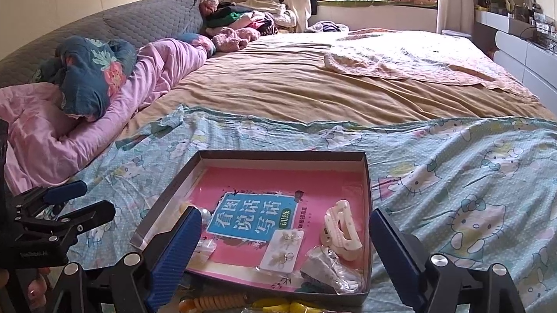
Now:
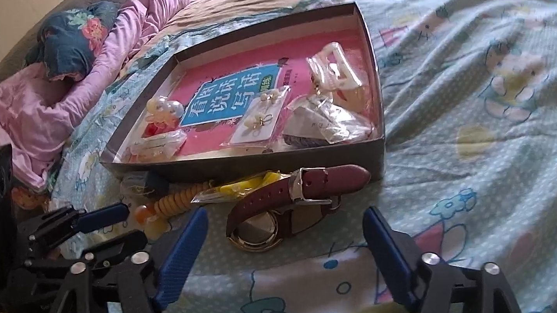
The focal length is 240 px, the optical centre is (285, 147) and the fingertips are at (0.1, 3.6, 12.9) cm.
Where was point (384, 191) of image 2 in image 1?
out of view
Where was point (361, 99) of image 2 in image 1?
[358, 256]
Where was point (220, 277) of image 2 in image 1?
out of view
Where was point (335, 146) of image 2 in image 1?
[339, 295]
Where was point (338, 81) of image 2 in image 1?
[344, 241]
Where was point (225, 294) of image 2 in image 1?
out of view
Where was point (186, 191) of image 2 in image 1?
[224, 297]
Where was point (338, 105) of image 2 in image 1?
[342, 259]
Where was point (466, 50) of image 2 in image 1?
[441, 210]
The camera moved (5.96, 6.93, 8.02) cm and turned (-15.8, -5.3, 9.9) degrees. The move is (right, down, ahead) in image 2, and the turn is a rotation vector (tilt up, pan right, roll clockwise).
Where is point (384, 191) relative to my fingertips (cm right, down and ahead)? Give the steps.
Same point in image 1: out of view, so can't triangulate
Estimated depth: about 14.1 cm
Right of the camera: about 6.3 cm
Down from the camera: about 2.8 cm
From the fingertips = (right, down, depth) - fingertips = (6.3, 2.8, 14.1) - (0.1, 3.6, 12.9) = (6.2, -0.8, 1.2) cm
Between the fingers? no
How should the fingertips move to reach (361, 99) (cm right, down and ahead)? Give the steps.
Same point in image 1: (358, 256)
Lens distortion: too large to triangulate
Estimated depth: about 16.0 cm
Right of the camera: about 5.3 cm
Down from the camera: about -3.4 cm
From the fingertips = (right, down, depth) - fingertips = (5.3, -3.4, 16.0) - (0.1, 3.6, 12.9) = (5.2, -7.0, 3.1) cm
Between the fingers? no
